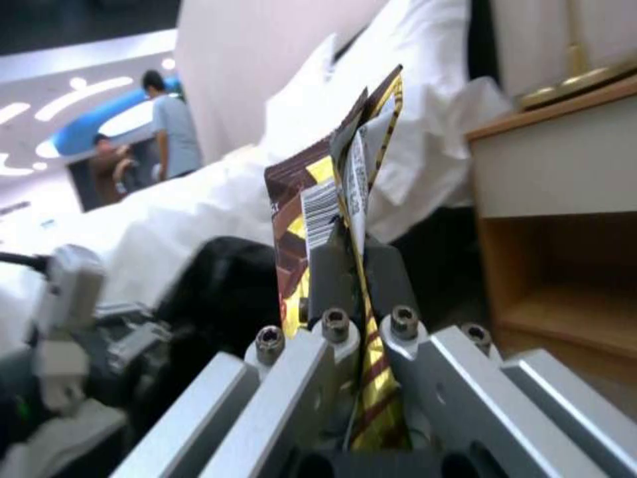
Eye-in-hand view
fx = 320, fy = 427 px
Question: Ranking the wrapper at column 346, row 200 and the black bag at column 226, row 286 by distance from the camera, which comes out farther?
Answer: the black bag

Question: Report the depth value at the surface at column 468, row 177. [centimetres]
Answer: 77.1 centimetres

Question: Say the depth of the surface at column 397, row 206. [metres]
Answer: 0.655 metres

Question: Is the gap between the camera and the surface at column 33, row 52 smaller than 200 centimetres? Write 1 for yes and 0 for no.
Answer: 0

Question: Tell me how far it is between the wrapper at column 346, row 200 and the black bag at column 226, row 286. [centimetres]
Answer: 24.2 centimetres

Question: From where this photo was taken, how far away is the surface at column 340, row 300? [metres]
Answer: 0.105 metres

